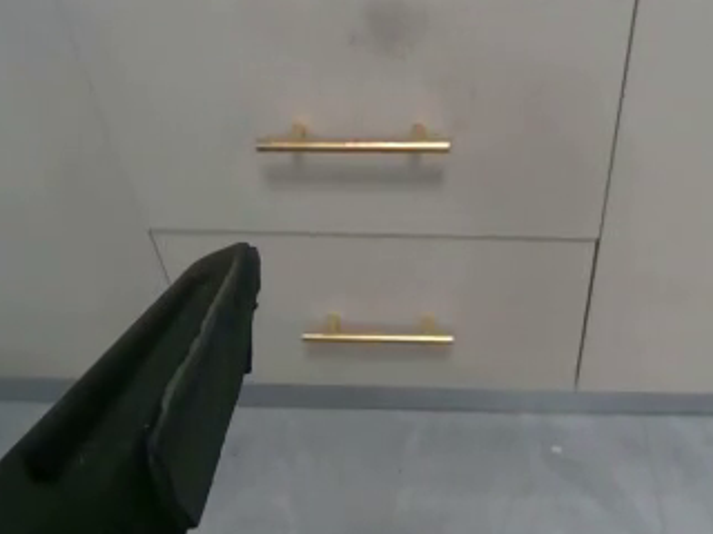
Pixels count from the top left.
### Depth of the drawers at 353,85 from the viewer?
Approximately 591 millimeters

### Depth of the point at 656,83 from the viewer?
Approximately 552 millimeters

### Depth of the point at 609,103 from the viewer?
Approximately 569 millimeters

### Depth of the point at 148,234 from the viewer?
Approximately 732 millimeters

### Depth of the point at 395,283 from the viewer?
Approximately 739 millimeters

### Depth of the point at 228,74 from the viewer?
Approximately 601 millimeters

